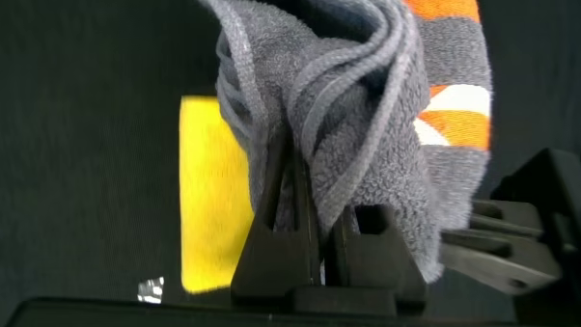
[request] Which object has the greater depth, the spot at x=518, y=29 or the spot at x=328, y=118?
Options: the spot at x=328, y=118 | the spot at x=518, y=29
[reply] the spot at x=518, y=29
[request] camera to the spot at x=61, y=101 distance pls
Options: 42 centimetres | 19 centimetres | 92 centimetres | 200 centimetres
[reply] 19 centimetres
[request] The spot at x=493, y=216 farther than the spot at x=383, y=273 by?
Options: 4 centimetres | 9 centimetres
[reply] 9 centimetres
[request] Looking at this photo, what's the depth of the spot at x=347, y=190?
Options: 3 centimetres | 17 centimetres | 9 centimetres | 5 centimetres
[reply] 9 centimetres
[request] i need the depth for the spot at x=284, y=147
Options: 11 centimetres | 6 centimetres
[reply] 11 centimetres
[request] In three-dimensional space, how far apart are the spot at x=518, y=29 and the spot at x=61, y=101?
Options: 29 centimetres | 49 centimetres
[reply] 49 centimetres
